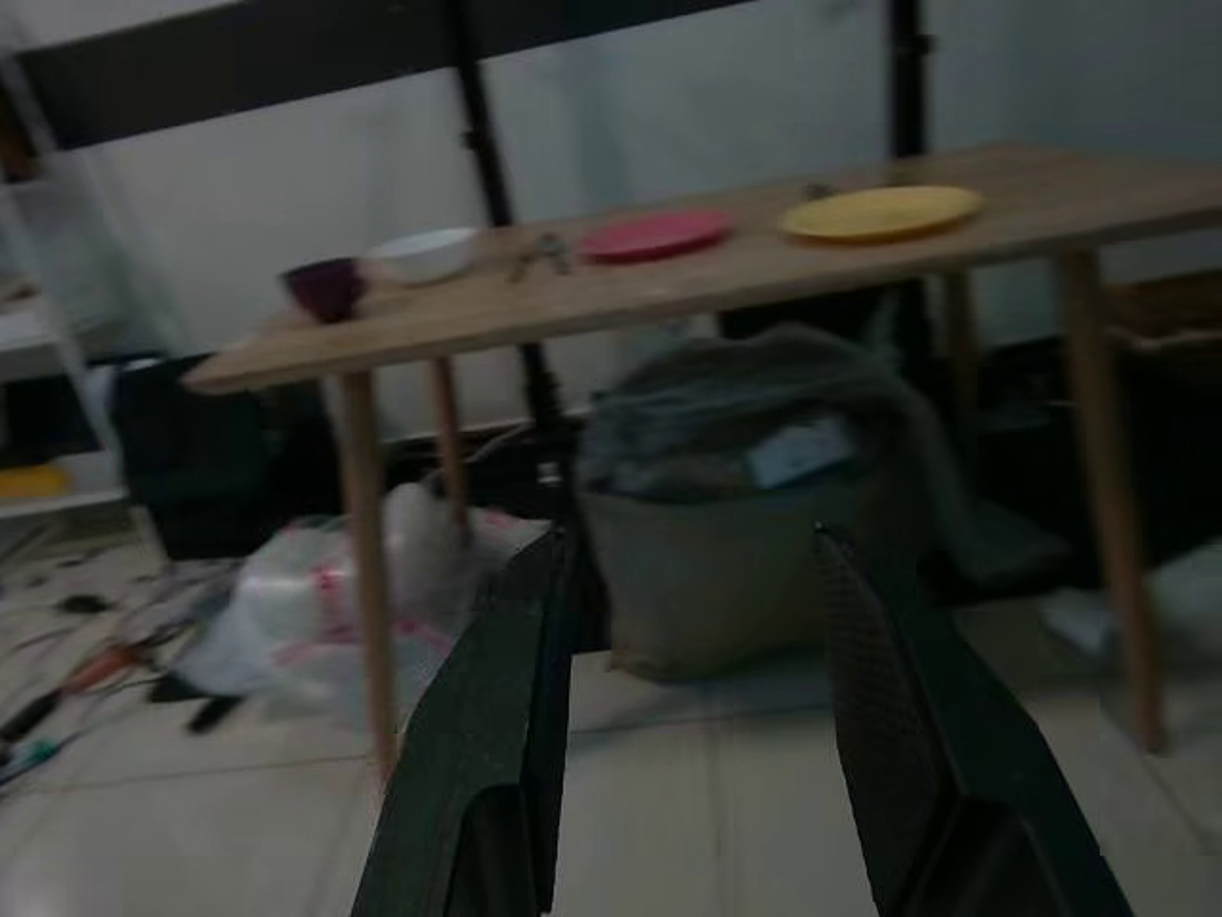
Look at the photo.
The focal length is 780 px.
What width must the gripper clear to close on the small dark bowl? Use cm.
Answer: 8.1
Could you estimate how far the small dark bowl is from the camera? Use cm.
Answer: 87.8
